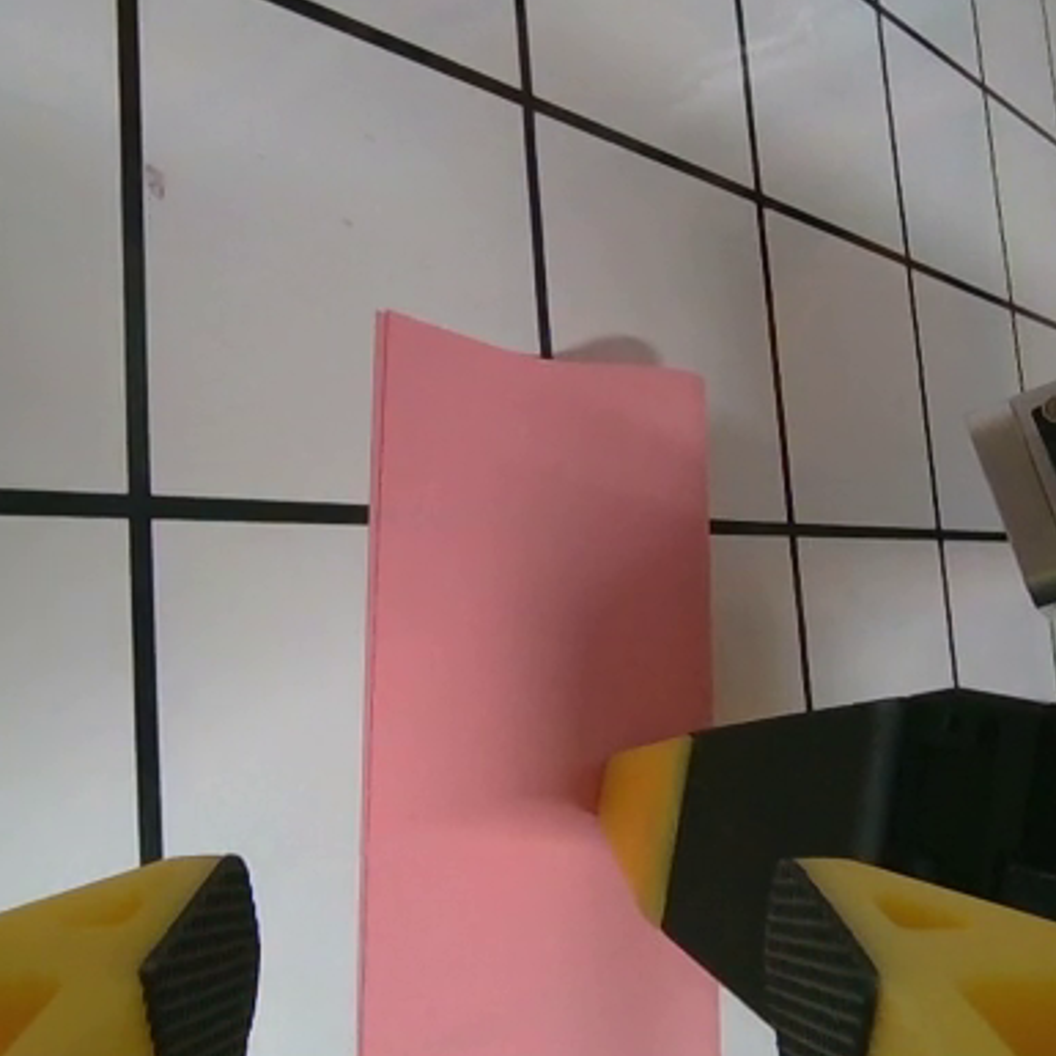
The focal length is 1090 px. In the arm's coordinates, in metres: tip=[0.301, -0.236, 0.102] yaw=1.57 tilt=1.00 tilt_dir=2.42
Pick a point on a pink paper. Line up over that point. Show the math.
Pink paper: pixel (536, 1024)
Spot straight below the gripper: (51, 841)
Offset right in the image ≈ 0.103 m
Offset up in the image ≈ -0.041 m
Image right, in the arm's axes = (cos(yaw), sin(yaw)) = (cos(1.57), sin(1.57)) = (0.001, 1.000)
Image up, in the arm's axes = (-sin(yaw), cos(yaw)) = (-1.000, 0.001)
Move = offset right · image right + offset up · image up = 0.103 · (0.001, 1.000) + (-0.041) · (-1.000, 0.001) = (0.041, 0.103) m
Target = tip + move = (0.301, -0.236) + (0.041, 0.103) = (0.342, -0.133) m
Length of the move = √(0.041² + 0.103²) = 0.111 m
Already lined up (within 0.02 m)? 0.111 ≥ 0.02, so no
